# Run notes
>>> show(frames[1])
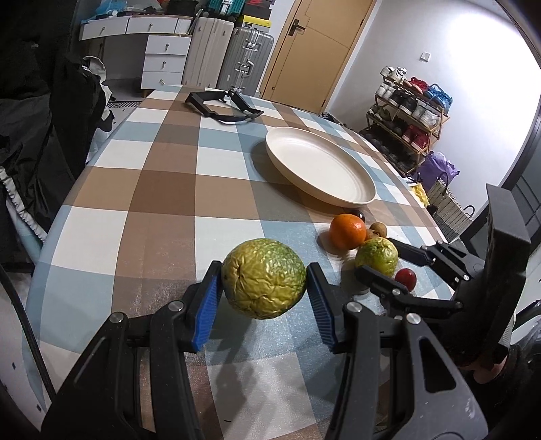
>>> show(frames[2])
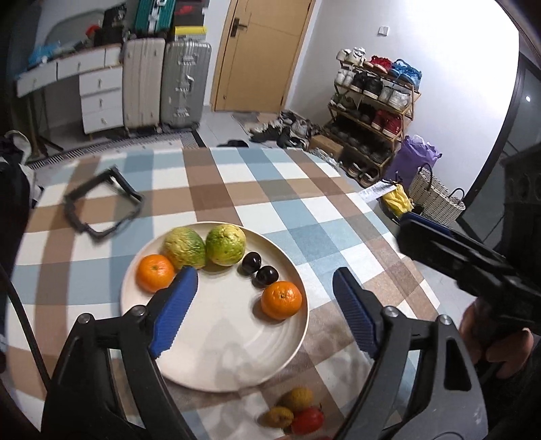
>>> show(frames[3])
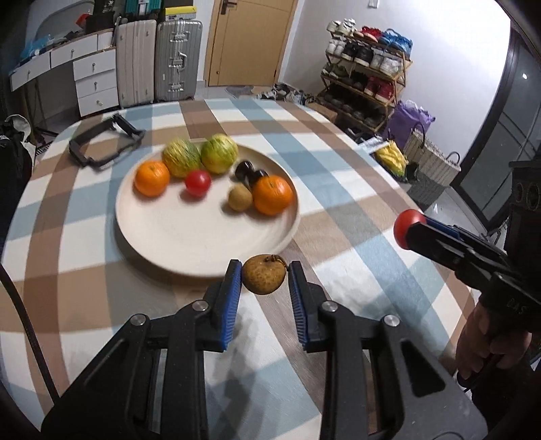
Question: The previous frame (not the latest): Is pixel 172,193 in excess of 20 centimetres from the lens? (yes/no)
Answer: yes

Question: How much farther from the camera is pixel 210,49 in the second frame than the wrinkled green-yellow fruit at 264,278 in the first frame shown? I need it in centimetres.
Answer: 103.1 centimetres

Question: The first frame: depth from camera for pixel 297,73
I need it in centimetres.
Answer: 199.2 centimetres

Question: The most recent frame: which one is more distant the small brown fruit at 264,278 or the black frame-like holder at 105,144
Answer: the black frame-like holder

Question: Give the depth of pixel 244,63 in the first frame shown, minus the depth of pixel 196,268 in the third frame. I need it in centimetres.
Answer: 119.2 centimetres

